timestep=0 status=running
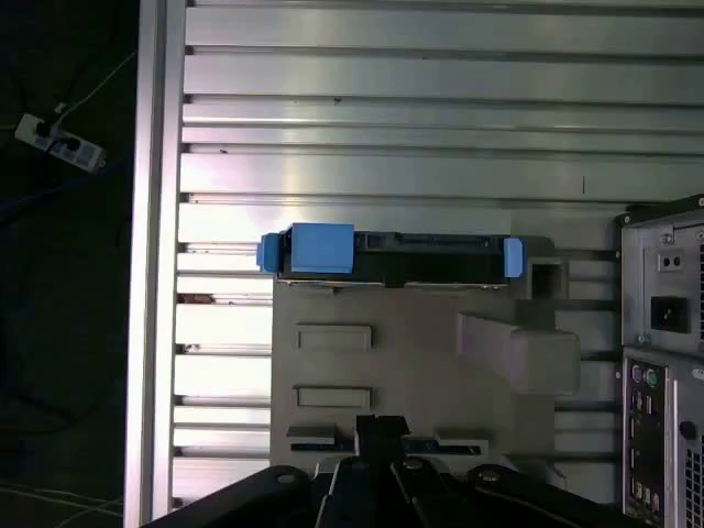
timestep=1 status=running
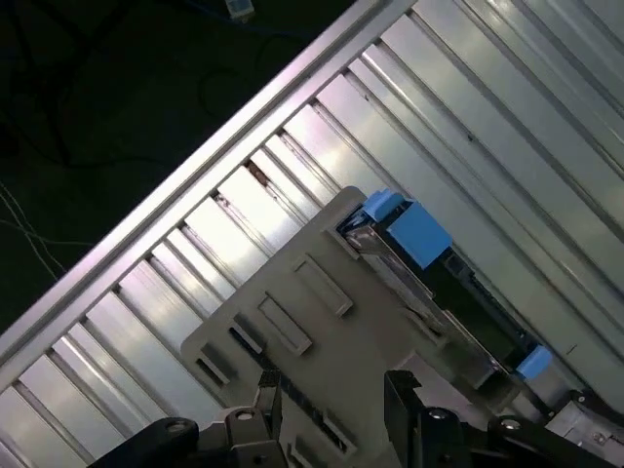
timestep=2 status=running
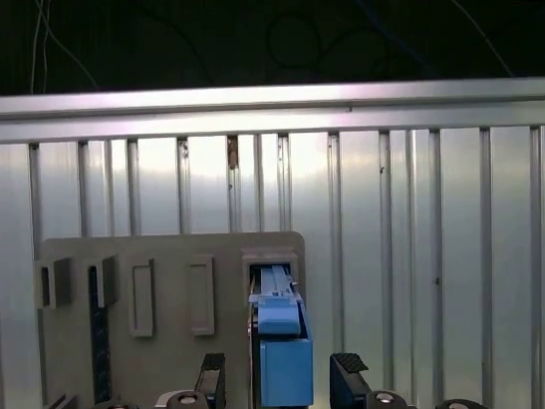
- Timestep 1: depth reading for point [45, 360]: 33.4 cm
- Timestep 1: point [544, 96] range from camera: 34.6 cm
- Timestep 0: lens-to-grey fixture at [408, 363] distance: 33.2 cm
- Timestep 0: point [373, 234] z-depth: 18.9 cm
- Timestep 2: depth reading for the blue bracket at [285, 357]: 15.4 cm
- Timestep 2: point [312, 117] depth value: 31.6 cm
